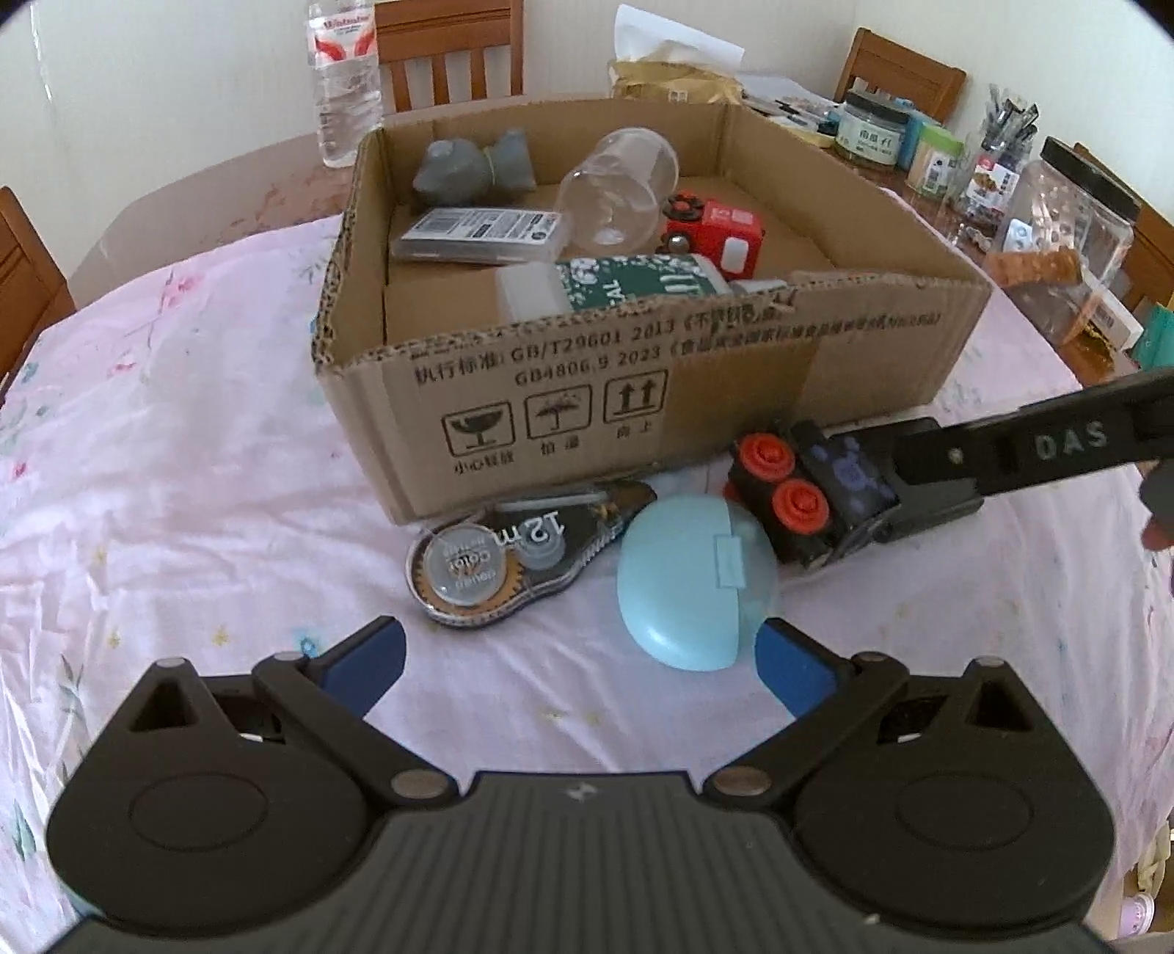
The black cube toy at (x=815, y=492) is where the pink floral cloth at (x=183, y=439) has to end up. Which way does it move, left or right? right
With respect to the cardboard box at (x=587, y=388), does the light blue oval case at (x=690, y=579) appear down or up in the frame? down
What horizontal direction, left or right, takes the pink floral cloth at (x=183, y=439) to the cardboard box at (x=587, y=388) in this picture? right
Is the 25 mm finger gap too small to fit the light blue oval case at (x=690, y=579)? yes
